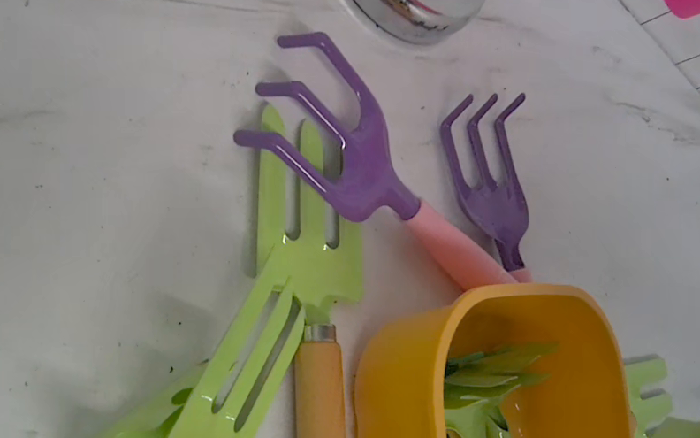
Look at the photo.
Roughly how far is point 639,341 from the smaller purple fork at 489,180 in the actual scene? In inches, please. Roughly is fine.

9 in

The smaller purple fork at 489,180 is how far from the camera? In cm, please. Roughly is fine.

42 cm

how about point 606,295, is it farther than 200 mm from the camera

Yes

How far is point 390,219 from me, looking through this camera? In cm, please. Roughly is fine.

36 cm

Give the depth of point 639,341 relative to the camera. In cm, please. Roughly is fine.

56 cm

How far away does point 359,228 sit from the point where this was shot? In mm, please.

332 mm

